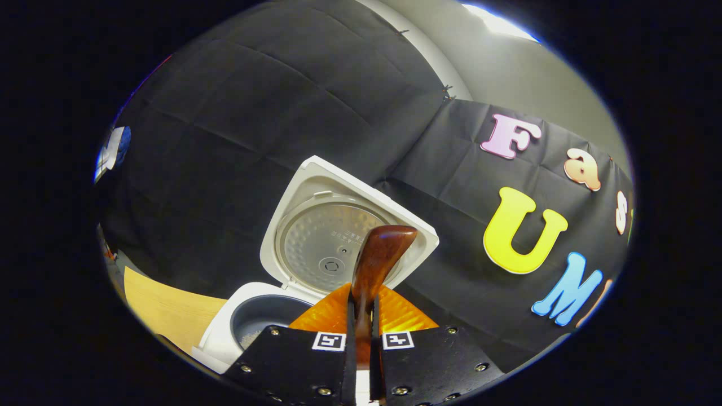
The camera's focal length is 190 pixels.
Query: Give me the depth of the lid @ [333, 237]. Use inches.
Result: The camera is separated from the lid @ [333, 237] by 8.9 in.
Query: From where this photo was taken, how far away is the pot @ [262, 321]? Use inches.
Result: The z-distance from the camera to the pot @ [262, 321] is 14.2 in.
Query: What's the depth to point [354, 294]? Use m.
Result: The z-distance from the camera to point [354, 294] is 0.109 m.
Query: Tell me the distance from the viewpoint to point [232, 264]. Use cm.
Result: The range from the camera to point [232, 264] is 75.3 cm.
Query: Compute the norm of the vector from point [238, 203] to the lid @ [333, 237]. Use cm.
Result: The vector from point [238, 203] to the lid @ [333, 237] has a length of 70.3 cm.
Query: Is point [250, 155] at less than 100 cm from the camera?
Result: Yes.
